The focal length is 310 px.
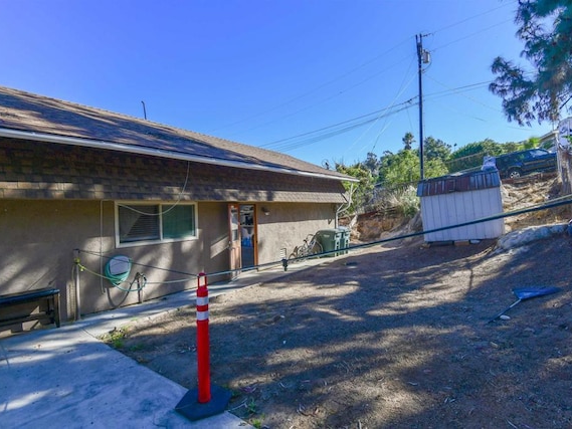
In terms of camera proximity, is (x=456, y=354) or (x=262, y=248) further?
(x=262, y=248)

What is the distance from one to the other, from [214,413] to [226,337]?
5.81ft

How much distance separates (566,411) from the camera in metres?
2.22

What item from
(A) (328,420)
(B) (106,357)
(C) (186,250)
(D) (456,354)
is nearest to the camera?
(A) (328,420)

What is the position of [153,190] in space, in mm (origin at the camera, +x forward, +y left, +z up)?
(6496, 2688, 492)

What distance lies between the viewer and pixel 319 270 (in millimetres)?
8964

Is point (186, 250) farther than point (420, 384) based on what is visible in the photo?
Yes

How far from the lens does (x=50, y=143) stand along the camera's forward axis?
5.14 meters

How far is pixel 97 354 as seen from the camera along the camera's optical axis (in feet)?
13.7

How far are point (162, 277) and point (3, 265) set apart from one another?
2.70 m

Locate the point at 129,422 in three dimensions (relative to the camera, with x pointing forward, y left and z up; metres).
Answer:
(2.67, 1.30, -1.74)

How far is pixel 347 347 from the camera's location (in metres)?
3.73

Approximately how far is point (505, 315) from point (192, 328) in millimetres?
4480

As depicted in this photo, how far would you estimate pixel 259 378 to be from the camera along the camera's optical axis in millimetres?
3236

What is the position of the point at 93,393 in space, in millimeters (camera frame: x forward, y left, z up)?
(3190, 1899, -1775)

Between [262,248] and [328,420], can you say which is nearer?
[328,420]

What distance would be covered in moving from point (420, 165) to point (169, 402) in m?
15.9

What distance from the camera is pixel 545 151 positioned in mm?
15805

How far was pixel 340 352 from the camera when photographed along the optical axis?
11.9 feet

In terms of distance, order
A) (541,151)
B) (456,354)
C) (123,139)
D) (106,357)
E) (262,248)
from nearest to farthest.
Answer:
(456,354) < (106,357) < (123,139) < (262,248) < (541,151)

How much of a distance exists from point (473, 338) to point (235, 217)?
21.6ft

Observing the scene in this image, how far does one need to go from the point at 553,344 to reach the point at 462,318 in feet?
3.83

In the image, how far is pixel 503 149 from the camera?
100 feet
